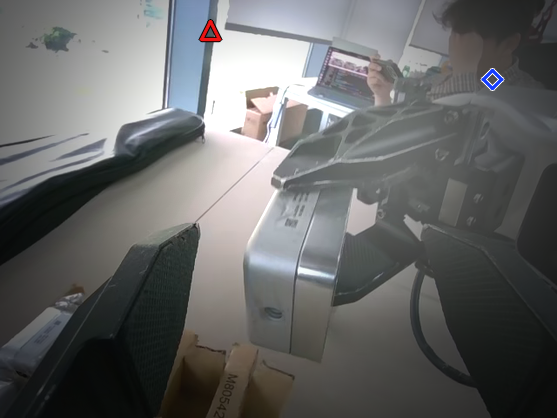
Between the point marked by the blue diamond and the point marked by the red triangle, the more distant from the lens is the point marked by the red triangle.
